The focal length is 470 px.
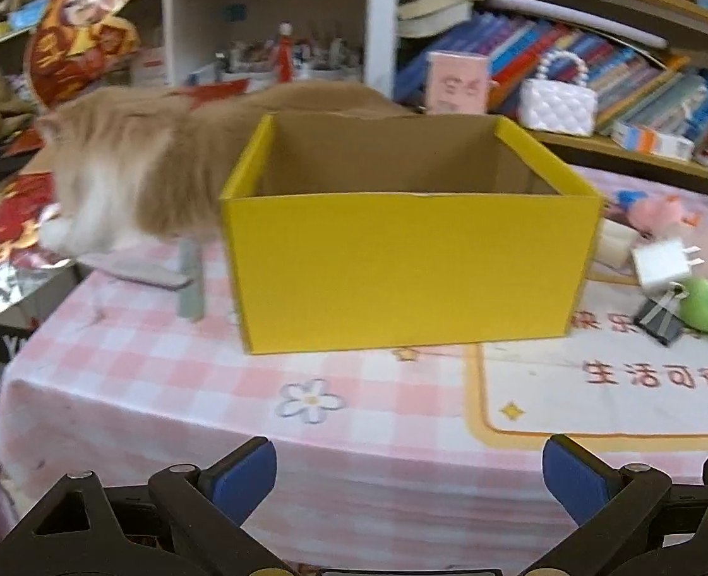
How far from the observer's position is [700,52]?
0.638 metres

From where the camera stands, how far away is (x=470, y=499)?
0.252 metres

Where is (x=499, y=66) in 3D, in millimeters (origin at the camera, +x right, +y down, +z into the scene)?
(233, -379, 706)

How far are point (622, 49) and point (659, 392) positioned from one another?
650mm

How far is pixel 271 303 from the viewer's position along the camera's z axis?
298mm

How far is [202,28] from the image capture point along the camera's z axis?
0.842 metres

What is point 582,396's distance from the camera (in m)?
0.282

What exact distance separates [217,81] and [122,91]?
0.509 m

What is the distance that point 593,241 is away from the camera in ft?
0.927

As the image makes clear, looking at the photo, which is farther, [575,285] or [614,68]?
[614,68]

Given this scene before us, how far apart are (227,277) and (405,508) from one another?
244 millimetres

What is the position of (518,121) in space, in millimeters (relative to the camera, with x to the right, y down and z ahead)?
(266, -283, 716)

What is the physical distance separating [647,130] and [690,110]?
0.413ft

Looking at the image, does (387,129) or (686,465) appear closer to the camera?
(686,465)

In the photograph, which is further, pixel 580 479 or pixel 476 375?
pixel 476 375

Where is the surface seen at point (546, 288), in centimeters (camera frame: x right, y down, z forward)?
(13.0, -0.1, 30.2)

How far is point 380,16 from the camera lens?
63.3 centimetres

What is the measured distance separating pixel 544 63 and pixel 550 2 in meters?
0.134

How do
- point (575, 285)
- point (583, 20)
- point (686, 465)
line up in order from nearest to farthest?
1. point (686, 465)
2. point (575, 285)
3. point (583, 20)

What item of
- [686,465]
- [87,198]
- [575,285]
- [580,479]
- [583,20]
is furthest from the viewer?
[583,20]

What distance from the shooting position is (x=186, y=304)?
36.4 centimetres

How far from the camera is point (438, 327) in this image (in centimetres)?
31.5

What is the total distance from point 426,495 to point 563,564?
0.214m
